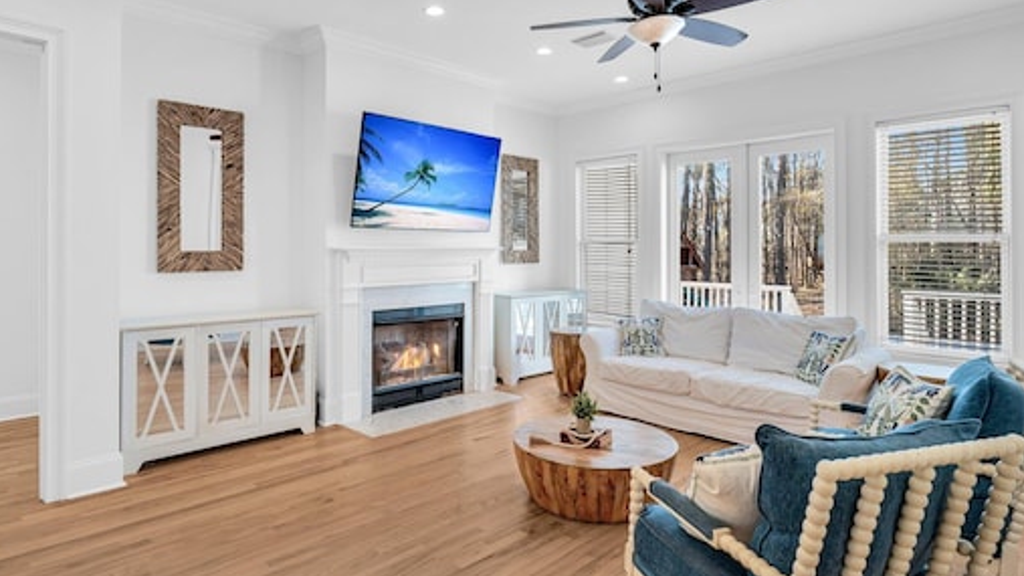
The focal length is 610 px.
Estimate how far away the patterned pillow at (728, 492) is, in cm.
165.4
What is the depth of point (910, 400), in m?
2.211
